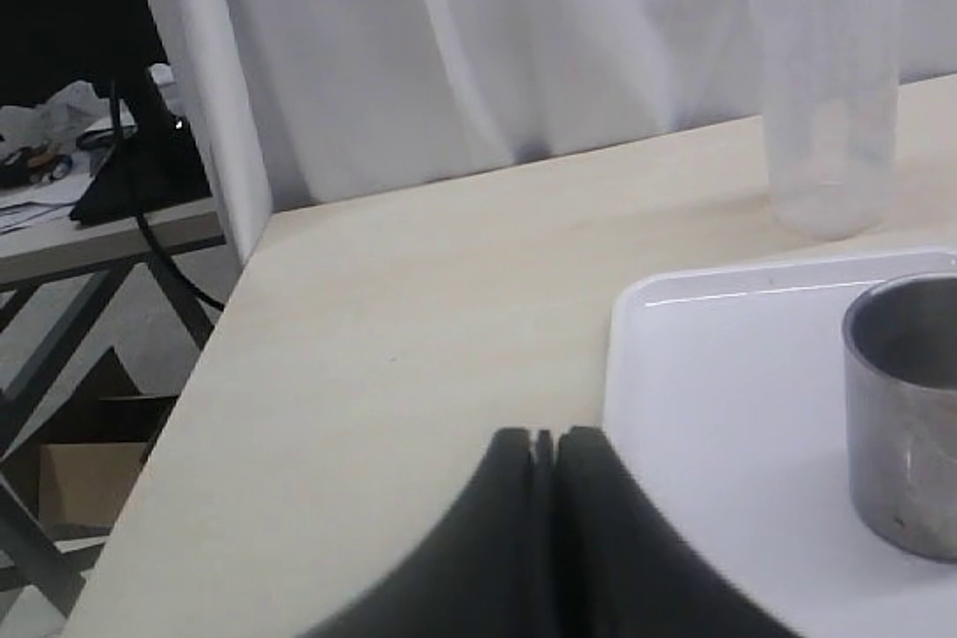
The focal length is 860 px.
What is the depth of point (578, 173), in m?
0.645
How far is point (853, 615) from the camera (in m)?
0.300
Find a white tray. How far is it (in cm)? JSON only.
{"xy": [721, 390], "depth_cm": 40.9}
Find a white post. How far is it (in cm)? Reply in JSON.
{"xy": [205, 73], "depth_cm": 59.6}
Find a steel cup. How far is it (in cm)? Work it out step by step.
Position in the image: (956, 416)
Endpoints: (956, 277), (956, 561)
Apparent size = 561 - 277 = 284 px
True size ≈ 10.0 cm
Distance = focal length * true size / apparent size = 860 * 10.0 / 284 = 30.3 cm
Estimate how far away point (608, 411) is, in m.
0.402
